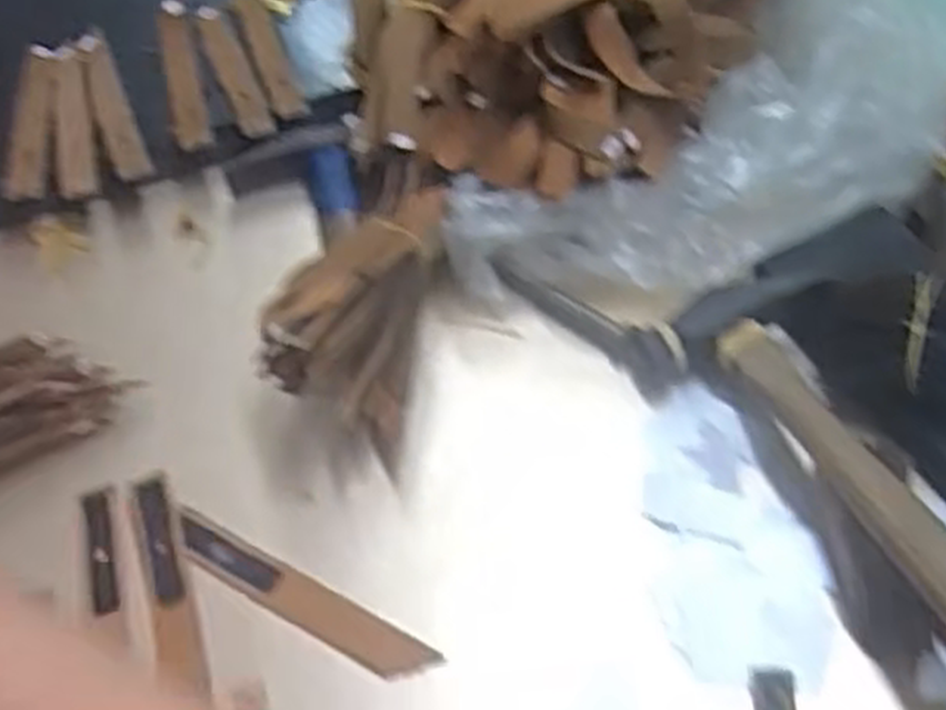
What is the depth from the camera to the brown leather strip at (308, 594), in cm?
40.8
